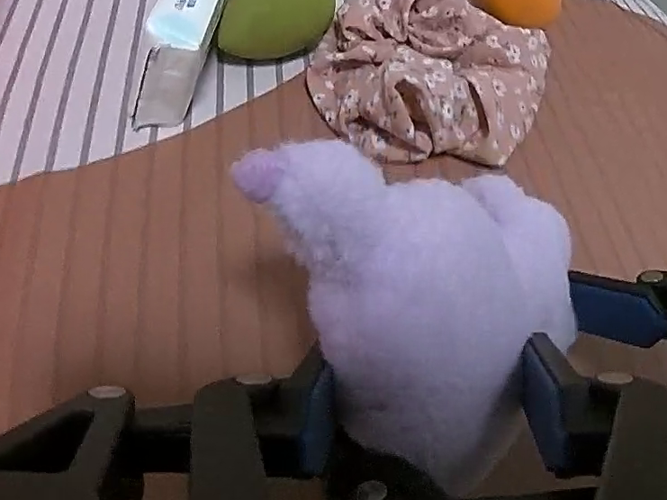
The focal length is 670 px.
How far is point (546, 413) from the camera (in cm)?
11.9
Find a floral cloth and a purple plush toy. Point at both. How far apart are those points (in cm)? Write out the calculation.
Floral cloth: pixel (428, 70), depth ≈ 25.5 cm
Purple plush toy: pixel (421, 286), depth ≈ 13.3 cm
Gap across the image ≈ 6.6 cm
Depth gap = 25.5 - 13.3 = 12.2 cm
Straight-line distance = sqrt(gap across the image^2 + depth gap^2) = sqrt(6.6^2 + 12.2^2) = 13.9 cm
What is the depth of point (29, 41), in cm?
24.4
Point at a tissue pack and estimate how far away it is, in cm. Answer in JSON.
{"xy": [190, 23], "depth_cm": 21.7}
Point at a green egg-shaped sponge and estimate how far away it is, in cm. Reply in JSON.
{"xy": [275, 7], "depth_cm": 25.9}
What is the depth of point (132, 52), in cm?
25.8
